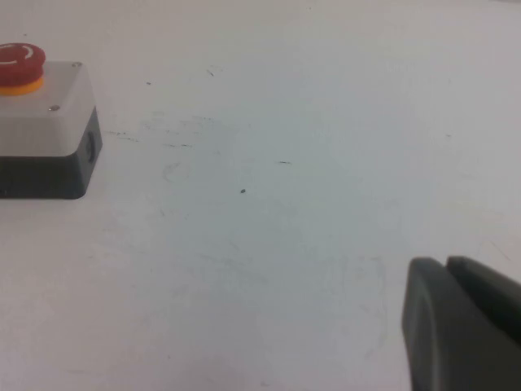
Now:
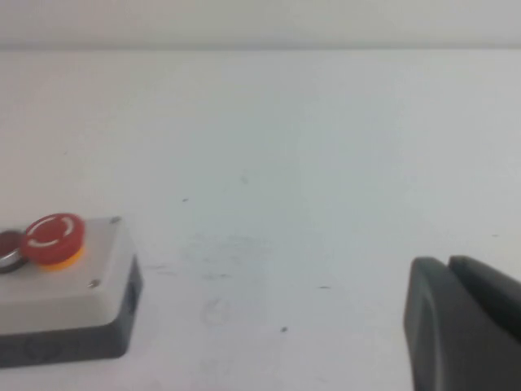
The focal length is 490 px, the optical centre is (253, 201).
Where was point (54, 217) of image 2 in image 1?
[13, 44]
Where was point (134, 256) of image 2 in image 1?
[95, 108]
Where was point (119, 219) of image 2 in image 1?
[81, 64]
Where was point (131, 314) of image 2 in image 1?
[88, 163]
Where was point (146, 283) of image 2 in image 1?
[105, 145]
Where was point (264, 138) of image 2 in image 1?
[234, 40]
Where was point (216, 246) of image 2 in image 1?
[179, 121]
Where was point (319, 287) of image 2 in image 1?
[279, 159]
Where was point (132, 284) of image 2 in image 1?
[91, 135]
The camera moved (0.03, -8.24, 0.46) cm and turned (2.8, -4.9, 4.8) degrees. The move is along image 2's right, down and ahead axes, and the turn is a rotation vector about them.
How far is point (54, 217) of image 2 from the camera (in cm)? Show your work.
Match in image 1: (13, 44)
Lens distortion: small
Corrected for the turn = (13, 44) rotated by (-2.8, 4.9, -4.8) degrees = (55, 93)
Disparity in y = 93 - 217 = -124 px
Pixels from centre = 93 - 201 = -108 px
Depth = (focal length · move down - pixels from centre · move ahead) / disparity = (490 · (-8.24) - (-108) · 0.46) / (-124) = (-4037.6 - (-49.68)) / (-124) = -3987.92 / (-124) = 32.2 cm
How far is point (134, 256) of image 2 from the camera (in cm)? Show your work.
Match in image 1: (95, 108)
Lens distortion: small
Corrected for the turn = (95, 108) rotated by (-2.8, 4.9, -4.8) degrees = (135, 146)
Disparity in y = 146 - 256 = -110 px
Pixels from centre = 146 - 201 = -55 px
Depth = (focal length · move down - pixels from centre · move ahead) / disparity = (490 · (-8.24) - (-55) · 0.46) / (-110) = (-4037.6 - (-25.3)) / (-110) = -4012.3 / (-110) = 36.5 cm
